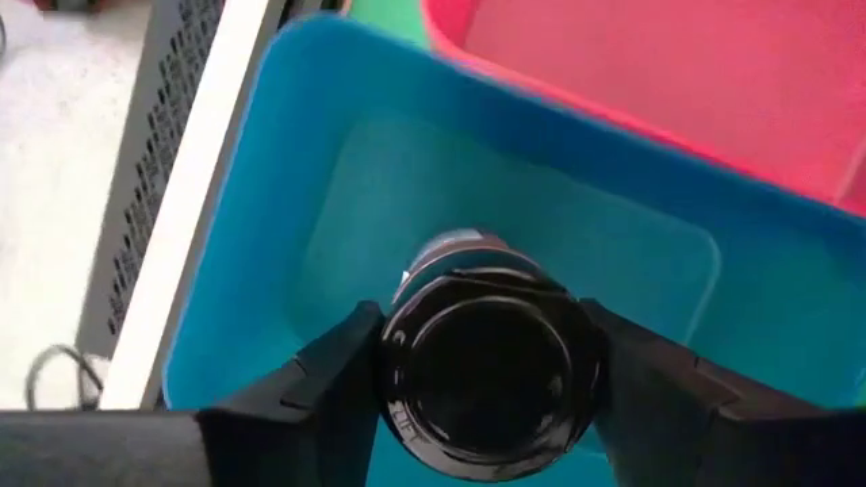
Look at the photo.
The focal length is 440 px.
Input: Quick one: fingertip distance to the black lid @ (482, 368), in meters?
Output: Around 0.034 meters
